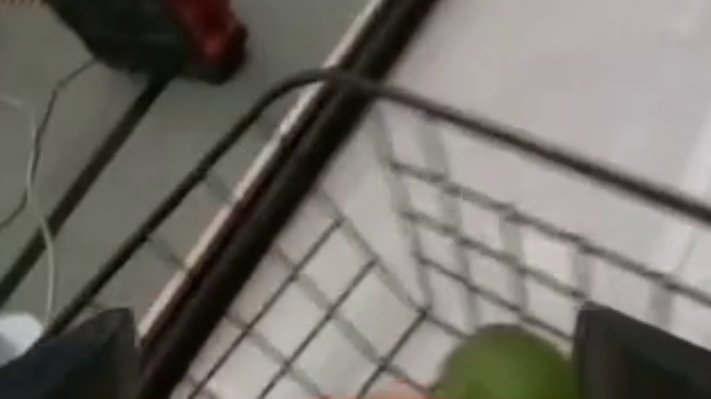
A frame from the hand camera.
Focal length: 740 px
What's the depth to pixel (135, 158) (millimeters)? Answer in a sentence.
Pixel (135, 158) has a depth from the camera of 1783 mm.
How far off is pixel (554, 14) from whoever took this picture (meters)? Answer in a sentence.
Pixel (554, 14) is at a depth of 0.411 m.
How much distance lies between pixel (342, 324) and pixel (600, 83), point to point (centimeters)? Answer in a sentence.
Going straight from pixel (342, 324) to pixel (600, 83) covers 17.6 cm.
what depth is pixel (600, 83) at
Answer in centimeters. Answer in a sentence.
Pixel (600, 83) sits 37.5 cm from the camera.
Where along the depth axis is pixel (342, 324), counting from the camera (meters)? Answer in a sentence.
The distance from the camera to pixel (342, 324) is 0.322 m.
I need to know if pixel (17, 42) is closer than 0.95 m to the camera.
No
